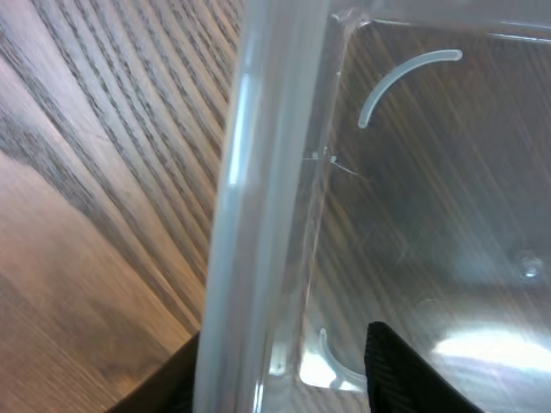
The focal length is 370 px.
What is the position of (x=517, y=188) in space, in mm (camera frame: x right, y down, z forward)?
(89, -7, 131)

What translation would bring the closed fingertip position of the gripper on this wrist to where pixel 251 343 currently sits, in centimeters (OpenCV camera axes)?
(-1.6, 3.0, 8.0)

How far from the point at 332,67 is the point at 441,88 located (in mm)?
38

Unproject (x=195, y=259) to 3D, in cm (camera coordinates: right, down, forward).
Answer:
(-3.4, 2.3, 16.2)

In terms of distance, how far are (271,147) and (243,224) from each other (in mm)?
34

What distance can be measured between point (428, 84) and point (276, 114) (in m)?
0.053

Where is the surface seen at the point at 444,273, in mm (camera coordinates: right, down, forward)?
(69, 28, 148)

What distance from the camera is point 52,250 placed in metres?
0.171

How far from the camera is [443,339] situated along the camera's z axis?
0.524ft

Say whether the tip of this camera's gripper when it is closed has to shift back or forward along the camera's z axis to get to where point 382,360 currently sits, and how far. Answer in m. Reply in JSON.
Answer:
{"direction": "back", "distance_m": 0.021}

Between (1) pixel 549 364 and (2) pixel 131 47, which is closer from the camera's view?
(2) pixel 131 47

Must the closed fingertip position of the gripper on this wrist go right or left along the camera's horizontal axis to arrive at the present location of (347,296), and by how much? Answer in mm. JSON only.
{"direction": "right", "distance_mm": 25}

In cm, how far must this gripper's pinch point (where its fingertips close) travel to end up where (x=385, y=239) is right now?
6.7

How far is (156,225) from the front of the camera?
0.520 feet

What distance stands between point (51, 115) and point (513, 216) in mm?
180

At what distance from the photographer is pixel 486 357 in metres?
0.160

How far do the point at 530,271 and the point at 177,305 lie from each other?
0.497 feet

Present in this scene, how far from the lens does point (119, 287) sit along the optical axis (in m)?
0.173

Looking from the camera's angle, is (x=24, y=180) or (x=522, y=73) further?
(x=24, y=180)

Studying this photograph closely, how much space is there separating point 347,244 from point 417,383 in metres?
0.090

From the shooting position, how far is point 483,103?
12.2 centimetres

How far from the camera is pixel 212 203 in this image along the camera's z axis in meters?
0.151

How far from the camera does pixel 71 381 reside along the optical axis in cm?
20.0

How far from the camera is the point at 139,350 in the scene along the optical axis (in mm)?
186
